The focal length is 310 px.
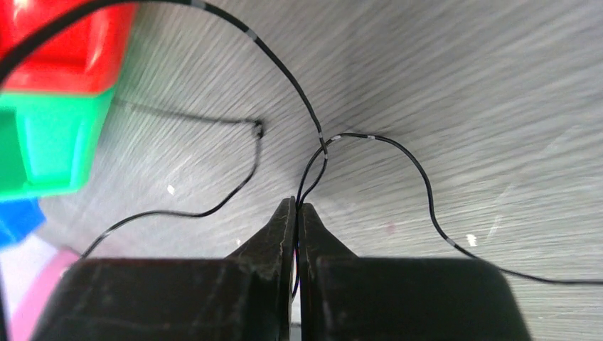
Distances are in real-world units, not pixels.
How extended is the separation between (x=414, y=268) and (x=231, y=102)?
0.379 feet

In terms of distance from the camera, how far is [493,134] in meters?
0.097

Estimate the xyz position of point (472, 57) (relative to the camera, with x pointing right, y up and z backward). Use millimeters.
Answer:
(47, 32, -84)

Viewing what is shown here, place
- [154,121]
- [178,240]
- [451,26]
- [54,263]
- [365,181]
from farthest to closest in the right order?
[54,263]
[178,240]
[154,121]
[365,181]
[451,26]

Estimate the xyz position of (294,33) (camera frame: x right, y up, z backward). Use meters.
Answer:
(-0.003, 0.045, -0.100)

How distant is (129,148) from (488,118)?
0.655ft

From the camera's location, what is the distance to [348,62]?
0.327ft

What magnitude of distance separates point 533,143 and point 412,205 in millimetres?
52

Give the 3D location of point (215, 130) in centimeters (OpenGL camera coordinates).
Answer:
(-4.3, 2.0, -15.1)

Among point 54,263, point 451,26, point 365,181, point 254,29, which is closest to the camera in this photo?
point 451,26

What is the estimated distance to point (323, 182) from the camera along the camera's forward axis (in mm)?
146

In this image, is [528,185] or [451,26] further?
[528,185]

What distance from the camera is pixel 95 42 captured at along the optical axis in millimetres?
90

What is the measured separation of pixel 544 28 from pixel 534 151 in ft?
0.126

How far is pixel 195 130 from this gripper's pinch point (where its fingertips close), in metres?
0.065

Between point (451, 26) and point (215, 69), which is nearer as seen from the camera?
point (451, 26)

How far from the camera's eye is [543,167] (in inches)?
3.84

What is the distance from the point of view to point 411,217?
5.46 inches

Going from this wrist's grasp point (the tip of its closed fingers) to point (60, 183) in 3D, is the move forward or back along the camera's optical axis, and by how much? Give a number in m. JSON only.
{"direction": "forward", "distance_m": 0.031}

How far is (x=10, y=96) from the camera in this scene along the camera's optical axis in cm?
9.8

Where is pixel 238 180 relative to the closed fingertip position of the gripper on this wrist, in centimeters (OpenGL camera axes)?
(-3.4, 1.2, -2.5)

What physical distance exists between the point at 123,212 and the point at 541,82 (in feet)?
1.060

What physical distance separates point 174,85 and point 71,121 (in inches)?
1.71

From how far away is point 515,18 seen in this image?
0.244 feet

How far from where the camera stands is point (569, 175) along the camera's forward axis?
3.79 inches

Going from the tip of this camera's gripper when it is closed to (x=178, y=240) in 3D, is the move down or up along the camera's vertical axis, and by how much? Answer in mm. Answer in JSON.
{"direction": "down", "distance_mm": 47}

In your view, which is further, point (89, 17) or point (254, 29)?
point (254, 29)
